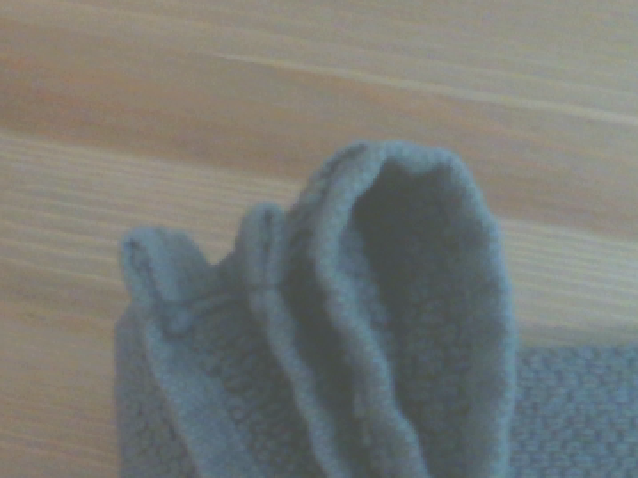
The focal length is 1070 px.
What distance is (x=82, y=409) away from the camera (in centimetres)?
31.5

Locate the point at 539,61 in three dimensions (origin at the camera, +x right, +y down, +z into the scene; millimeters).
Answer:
(67, -54, 338)

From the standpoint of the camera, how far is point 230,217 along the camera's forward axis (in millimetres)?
327

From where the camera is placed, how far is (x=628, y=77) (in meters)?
0.338

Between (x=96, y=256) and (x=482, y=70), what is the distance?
13.1cm

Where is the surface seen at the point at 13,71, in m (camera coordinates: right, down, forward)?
(-0.095, -0.052, 0.333)

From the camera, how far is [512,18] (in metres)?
0.340

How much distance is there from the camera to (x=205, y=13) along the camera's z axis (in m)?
0.338

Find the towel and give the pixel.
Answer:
(391, 436)

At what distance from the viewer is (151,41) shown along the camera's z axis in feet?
1.103

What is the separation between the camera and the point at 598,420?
0.994 feet

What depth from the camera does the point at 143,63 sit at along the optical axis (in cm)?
33.5

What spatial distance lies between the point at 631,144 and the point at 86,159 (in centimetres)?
16.5

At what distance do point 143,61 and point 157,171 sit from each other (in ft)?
0.117
